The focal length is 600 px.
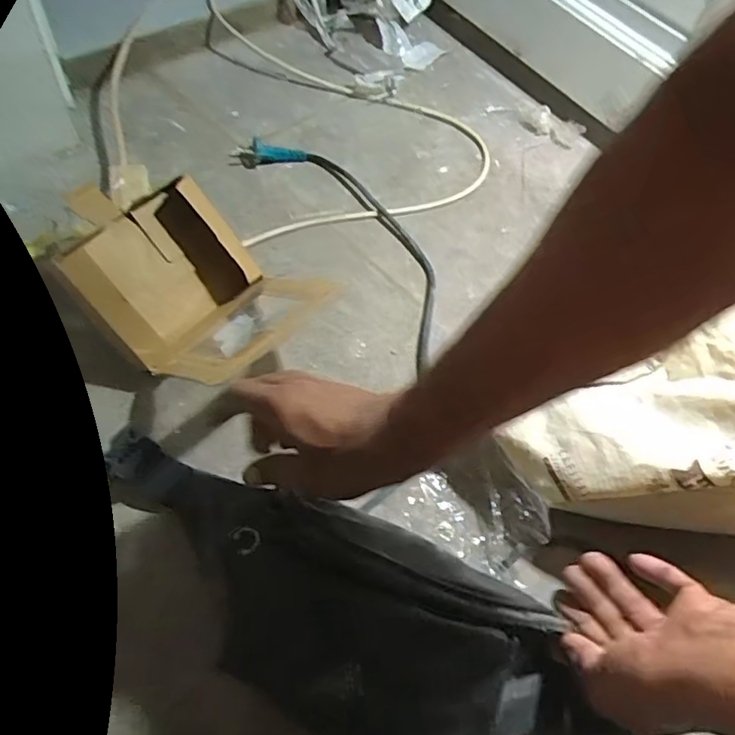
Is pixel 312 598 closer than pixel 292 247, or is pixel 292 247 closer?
pixel 312 598

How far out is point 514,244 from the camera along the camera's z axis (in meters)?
0.735

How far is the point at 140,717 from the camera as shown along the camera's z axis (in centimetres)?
44.5

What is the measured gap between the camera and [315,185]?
2.556 feet

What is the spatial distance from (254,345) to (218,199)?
0.305 m

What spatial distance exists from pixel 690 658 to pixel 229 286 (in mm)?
511

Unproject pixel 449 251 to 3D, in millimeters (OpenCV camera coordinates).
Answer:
(99, -139, 729)

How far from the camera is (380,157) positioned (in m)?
0.812

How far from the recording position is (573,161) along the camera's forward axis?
83.5cm

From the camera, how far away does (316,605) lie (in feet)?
1.298

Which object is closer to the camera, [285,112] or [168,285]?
[168,285]

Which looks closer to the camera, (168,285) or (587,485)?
(587,485)

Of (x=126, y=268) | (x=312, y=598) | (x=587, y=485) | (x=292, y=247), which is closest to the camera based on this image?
(x=312, y=598)

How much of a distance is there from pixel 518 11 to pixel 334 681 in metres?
0.893

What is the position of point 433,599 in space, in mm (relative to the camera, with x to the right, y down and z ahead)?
(44, 153, 399)

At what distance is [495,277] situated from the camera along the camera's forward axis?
0.704m

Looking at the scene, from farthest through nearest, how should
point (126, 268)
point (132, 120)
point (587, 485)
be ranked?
point (132, 120) > point (126, 268) > point (587, 485)

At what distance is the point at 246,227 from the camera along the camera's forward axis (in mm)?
718

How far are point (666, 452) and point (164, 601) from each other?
415 millimetres

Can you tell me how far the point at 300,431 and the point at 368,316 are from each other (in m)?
0.311

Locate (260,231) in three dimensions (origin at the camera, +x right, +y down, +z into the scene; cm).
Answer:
(-12.8, -16.2, 71.9)

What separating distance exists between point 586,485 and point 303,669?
259mm

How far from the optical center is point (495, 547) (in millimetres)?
532
